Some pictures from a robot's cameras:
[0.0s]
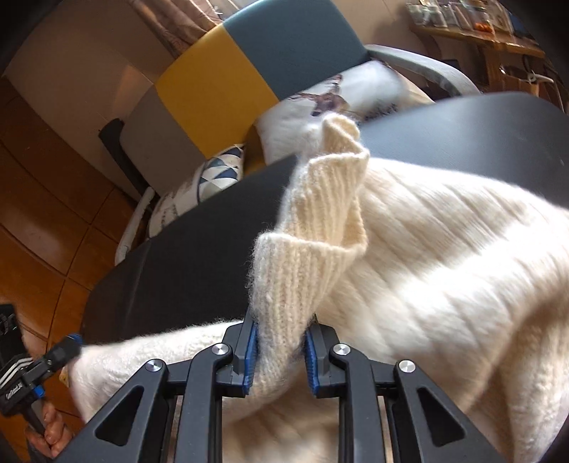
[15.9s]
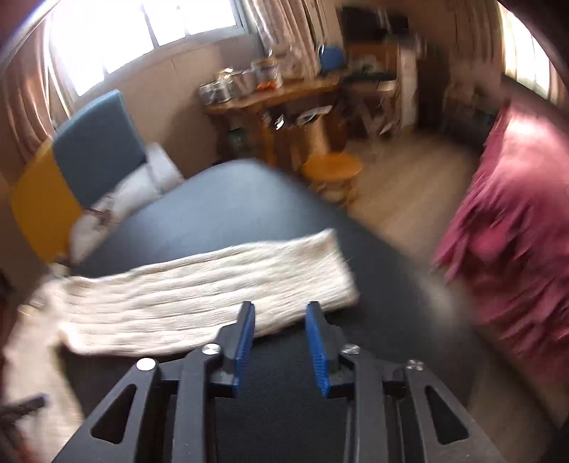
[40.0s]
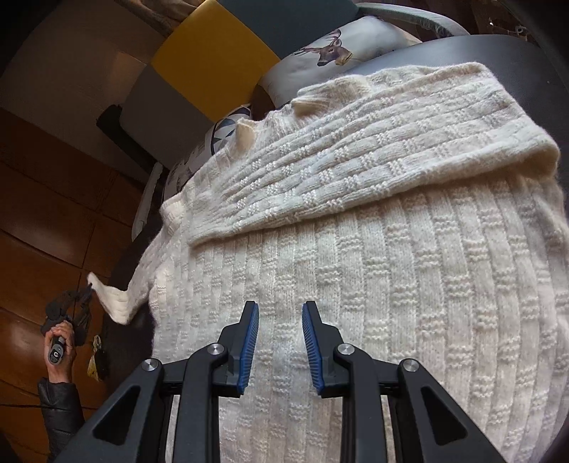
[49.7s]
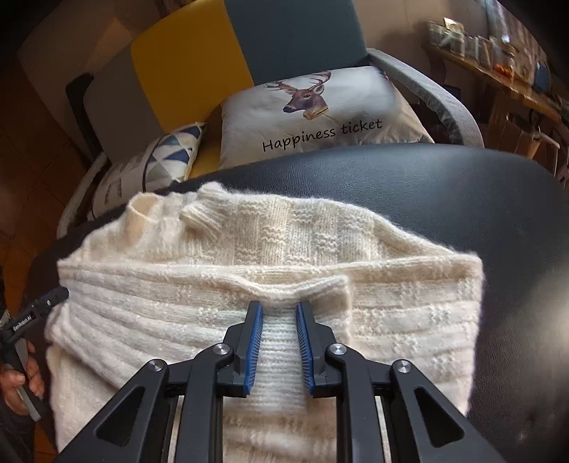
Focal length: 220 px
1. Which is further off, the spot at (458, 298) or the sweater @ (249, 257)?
the sweater @ (249, 257)
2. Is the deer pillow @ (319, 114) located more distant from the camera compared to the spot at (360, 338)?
yes
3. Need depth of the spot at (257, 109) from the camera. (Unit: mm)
447mm
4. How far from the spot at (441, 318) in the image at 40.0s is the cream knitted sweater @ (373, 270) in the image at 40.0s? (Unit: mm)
51mm
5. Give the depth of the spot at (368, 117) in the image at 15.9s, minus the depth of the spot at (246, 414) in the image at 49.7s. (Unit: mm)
951mm
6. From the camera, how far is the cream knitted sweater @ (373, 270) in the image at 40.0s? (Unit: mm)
125mm
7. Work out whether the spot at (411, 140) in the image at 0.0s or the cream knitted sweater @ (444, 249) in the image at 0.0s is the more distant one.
the spot at (411, 140) in the image at 0.0s
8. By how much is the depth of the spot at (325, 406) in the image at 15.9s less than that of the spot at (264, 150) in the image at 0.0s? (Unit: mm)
477mm
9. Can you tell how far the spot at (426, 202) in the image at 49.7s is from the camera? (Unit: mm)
152mm
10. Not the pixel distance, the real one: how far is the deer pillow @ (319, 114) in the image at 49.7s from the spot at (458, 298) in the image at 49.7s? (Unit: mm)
442mm
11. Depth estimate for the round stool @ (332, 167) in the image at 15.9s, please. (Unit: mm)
839mm
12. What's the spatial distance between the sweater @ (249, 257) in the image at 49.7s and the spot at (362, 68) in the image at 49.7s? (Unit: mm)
608mm
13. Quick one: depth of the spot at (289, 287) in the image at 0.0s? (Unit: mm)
87mm
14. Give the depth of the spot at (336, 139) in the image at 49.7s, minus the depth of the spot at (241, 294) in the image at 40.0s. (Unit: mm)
231mm
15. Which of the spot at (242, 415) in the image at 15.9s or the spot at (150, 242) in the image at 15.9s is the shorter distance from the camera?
the spot at (242, 415) in the image at 15.9s
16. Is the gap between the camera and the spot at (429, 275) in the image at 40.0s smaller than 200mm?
yes
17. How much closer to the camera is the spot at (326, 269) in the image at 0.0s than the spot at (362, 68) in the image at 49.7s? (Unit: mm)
324mm
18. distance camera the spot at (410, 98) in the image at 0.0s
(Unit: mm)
369mm
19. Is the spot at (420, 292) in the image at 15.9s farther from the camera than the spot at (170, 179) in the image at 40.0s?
no
